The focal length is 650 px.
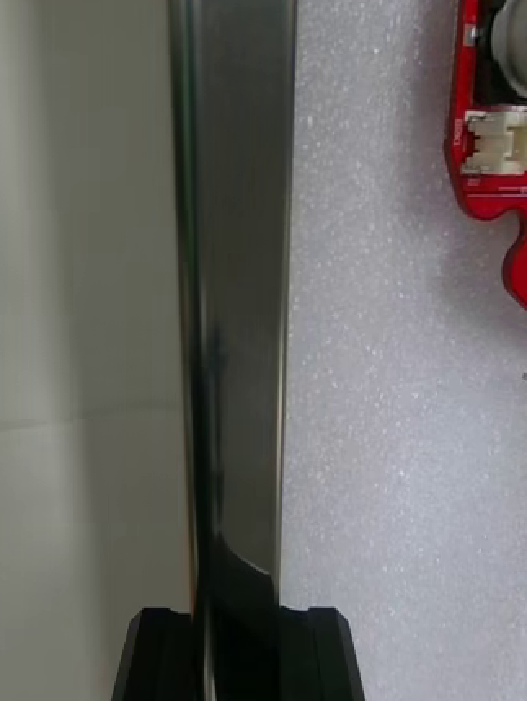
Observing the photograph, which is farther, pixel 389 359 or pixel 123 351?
pixel 389 359

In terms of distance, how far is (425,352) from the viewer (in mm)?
154

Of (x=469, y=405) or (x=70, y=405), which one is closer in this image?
(x=70, y=405)

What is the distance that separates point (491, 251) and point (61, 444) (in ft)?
0.342

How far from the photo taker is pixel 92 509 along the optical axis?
0.140 meters

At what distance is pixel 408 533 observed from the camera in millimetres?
178

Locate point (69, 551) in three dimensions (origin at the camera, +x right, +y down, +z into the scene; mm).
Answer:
(-43, 44, 142)

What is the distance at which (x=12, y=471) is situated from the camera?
0.130m

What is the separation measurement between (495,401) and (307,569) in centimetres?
6.5

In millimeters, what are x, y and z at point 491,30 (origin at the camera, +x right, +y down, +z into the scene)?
(45, -63, 123)

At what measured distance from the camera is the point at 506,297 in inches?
6.16

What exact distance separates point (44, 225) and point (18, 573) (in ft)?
0.251

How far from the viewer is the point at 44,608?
14.5cm

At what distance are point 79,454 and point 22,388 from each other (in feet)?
0.063

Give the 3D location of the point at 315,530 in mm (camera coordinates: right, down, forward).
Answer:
(13, 46, 167)

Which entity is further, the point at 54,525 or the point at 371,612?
the point at 371,612

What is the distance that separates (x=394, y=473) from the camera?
0.167 meters

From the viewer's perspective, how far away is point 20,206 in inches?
4.32

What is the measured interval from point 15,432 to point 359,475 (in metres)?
0.083

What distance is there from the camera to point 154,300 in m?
0.124

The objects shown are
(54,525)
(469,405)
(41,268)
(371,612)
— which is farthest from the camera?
(371,612)

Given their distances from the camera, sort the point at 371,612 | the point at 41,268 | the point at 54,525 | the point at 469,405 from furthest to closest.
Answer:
the point at 371,612
the point at 469,405
the point at 54,525
the point at 41,268
